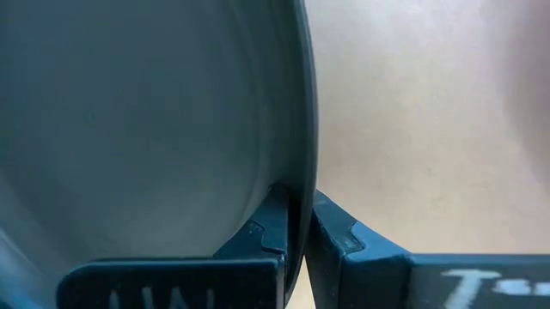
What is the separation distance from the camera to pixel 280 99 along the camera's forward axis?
4.13 inches

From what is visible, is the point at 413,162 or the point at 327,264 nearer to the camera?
the point at 327,264

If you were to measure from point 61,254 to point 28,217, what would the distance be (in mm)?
27

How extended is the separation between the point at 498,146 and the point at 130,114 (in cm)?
14.5

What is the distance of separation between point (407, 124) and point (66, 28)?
0.151 meters

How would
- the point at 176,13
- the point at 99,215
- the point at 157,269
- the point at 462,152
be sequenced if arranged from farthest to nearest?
the point at 99,215 > the point at 176,13 > the point at 462,152 > the point at 157,269

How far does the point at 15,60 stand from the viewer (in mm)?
134

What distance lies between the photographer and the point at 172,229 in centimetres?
13.6

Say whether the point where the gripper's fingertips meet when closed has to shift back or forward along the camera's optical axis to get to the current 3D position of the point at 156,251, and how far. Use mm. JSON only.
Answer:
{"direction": "forward", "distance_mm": 30}

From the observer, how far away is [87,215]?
0.483 feet

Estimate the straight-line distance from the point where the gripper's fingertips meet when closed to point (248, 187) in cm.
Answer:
2.3

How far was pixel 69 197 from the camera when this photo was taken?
0.148 m

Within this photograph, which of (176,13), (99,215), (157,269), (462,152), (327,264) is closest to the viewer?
(157,269)

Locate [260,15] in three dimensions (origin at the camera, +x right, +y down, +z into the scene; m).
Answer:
(-0.004, -0.050, 0.101)

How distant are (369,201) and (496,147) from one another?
0.139 feet

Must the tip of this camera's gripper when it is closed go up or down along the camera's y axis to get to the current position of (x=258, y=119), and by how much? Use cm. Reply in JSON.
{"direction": "up", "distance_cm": 3.2}

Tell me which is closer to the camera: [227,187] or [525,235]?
[525,235]

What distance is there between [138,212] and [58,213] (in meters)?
0.051

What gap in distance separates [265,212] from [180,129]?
6.6cm

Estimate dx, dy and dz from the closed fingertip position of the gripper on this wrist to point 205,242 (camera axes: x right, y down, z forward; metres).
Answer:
(-0.042, 0.023, 0.021)

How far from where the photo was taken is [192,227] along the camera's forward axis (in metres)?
0.132

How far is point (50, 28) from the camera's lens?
12.8 cm

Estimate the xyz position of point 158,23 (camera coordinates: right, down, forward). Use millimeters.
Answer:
(-48, -55, 117)

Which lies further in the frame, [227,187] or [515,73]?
[227,187]

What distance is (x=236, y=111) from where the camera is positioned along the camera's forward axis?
4.55 inches

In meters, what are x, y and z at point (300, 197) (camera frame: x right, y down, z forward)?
(0.009, 0.015, 0.093)

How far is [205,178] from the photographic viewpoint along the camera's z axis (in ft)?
0.413
